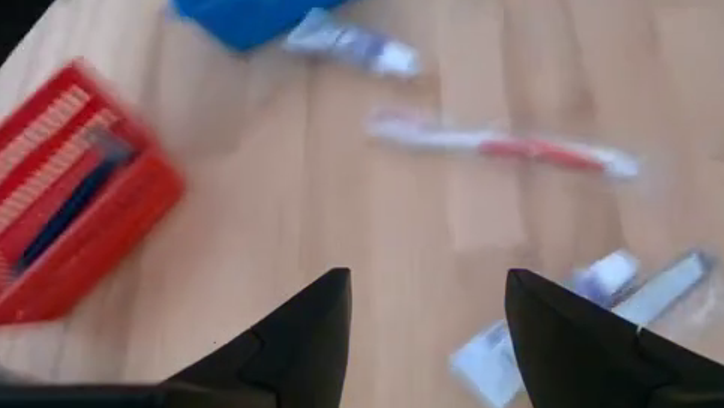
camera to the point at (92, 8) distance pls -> About 44.0 centimeters.
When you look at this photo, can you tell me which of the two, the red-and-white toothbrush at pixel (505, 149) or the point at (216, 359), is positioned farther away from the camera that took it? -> The red-and-white toothbrush at pixel (505, 149) is deeper.
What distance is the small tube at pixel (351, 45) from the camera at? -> Depth: 32.2 centimeters.
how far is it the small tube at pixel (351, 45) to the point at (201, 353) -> Close to 21.4 centimeters.
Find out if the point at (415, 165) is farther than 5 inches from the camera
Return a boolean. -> True
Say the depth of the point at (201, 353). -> Somewhere near 28.9 centimeters.
